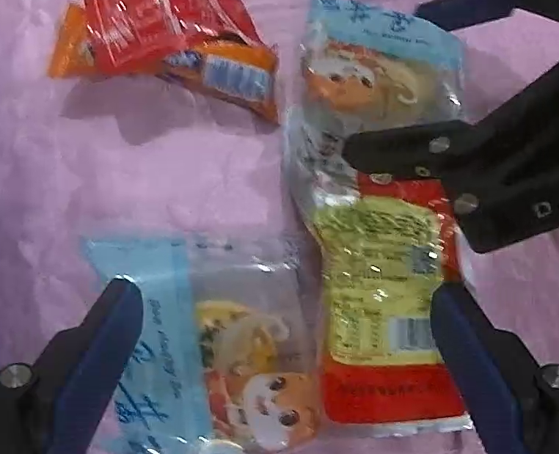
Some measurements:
the spot at (378, 40) depth value - 17.8 cm
light blue packet pixel - (380, 60)
